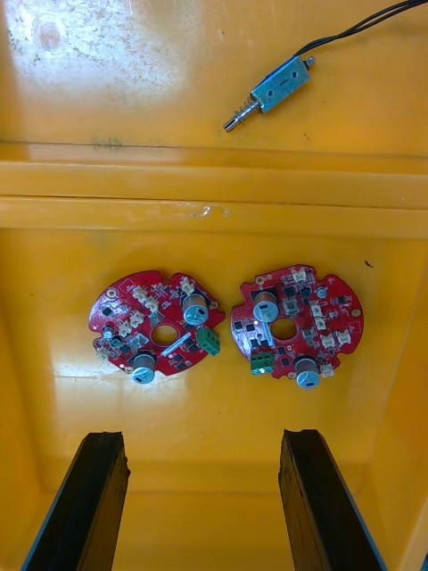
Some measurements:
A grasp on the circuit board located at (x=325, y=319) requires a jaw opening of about 3.6 inches.
